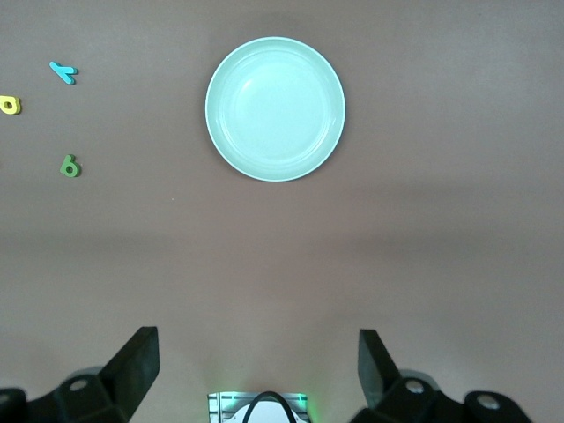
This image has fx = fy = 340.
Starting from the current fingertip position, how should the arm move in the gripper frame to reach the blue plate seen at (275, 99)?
Right 0.1 cm / up 18.6 cm / forward 35.8 cm.
